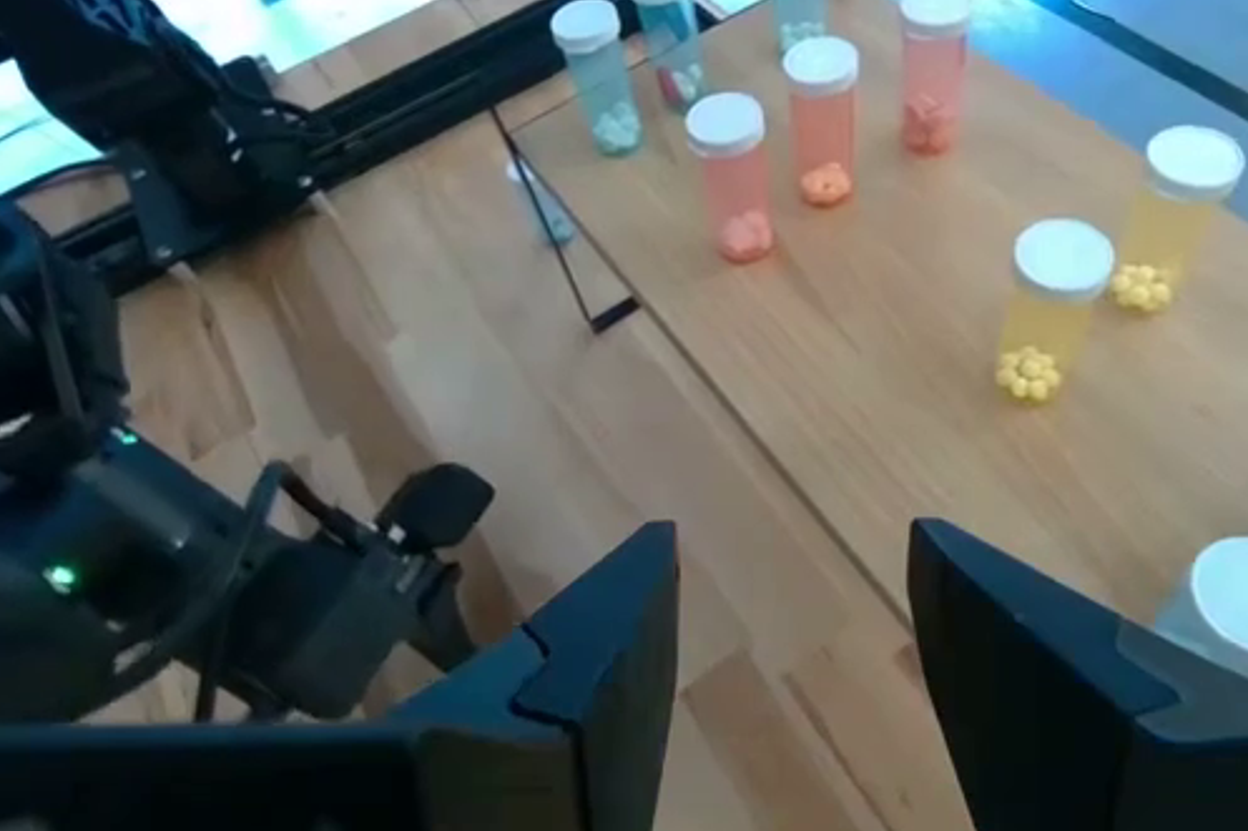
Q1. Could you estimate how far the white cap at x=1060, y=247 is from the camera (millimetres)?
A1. Maybe 226 millimetres.

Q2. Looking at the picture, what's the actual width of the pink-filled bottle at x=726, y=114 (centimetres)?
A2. 2.3 centimetres or so.

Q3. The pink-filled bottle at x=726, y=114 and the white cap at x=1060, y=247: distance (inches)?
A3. roughly 4.7 inches

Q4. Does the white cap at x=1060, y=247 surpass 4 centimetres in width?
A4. No.

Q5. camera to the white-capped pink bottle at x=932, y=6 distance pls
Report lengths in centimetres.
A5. About 29.2 centimetres.

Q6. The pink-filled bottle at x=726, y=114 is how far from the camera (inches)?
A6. It's 10.9 inches away.

